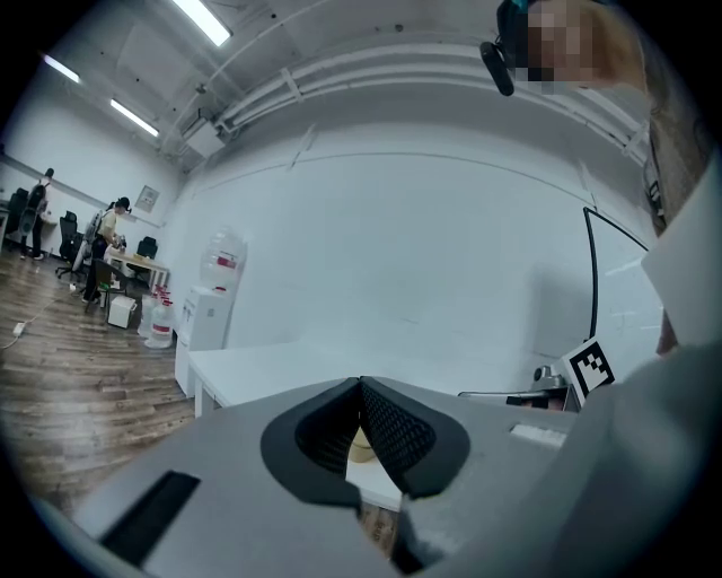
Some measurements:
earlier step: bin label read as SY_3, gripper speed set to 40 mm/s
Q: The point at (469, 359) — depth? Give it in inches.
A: 27.5 inches or so.
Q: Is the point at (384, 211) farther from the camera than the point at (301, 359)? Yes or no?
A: yes
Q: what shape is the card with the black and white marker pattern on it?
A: it's a flat four-sided card, roughly square.
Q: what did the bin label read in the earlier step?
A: SY_3
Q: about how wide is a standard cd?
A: a standard cd is about 12 centimetres across.
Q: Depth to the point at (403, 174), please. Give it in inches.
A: About 38.3 inches.
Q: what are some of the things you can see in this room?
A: water dispenser, big water bottles, office chairs, white table, whiteboard, two people, ceiling lights
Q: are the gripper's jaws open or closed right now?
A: closed, the tips are touching
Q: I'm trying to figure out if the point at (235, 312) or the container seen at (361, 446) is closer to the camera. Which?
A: Looks like the container seen at (361, 446).
